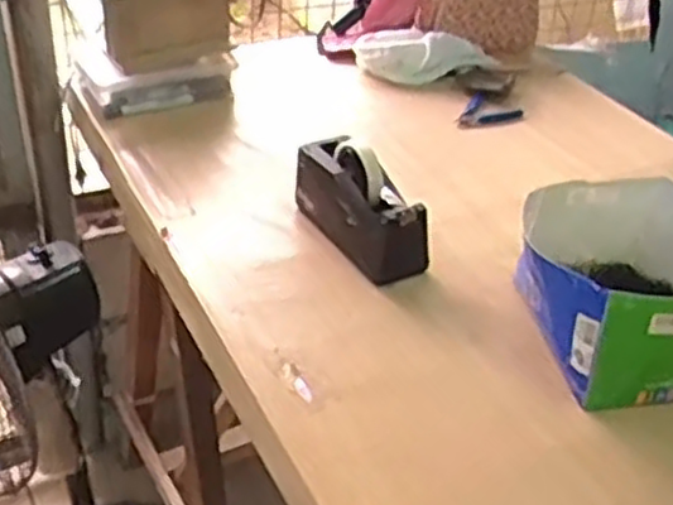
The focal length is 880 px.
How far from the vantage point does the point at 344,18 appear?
5.915ft

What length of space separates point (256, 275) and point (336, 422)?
0.265 meters

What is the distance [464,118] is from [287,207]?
44.5cm

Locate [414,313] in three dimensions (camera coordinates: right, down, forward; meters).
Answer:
(0.095, 0.073, 1.062)

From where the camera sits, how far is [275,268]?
3.618 feet

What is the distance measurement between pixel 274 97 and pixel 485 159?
1.291 ft

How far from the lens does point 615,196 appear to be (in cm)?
105.6

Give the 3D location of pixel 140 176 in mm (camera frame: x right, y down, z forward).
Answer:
(-279, -110, 1266)

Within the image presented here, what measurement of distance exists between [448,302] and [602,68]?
4.330ft

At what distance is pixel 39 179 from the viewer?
63.47 inches

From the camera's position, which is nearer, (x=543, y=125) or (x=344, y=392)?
(x=344, y=392)

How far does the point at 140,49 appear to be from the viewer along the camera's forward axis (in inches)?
58.05

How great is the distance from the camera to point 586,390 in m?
0.923

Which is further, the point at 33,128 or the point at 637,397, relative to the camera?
the point at 33,128

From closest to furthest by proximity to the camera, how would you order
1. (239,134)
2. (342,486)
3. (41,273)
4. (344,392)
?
1. (342,486)
2. (344,392)
3. (41,273)
4. (239,134)

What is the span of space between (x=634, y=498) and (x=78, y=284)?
79.3 centimetres

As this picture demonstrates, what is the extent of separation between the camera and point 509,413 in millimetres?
917

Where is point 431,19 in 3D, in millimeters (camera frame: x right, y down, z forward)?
(184, -451, 1682)

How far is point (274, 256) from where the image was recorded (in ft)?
3.673

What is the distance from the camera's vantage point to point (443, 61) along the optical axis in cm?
164.4

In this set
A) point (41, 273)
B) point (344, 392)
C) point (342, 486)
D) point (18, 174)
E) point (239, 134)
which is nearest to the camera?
point (342, 486)

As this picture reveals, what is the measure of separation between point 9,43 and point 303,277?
2.423ft

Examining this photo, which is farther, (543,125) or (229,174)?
(543,125)
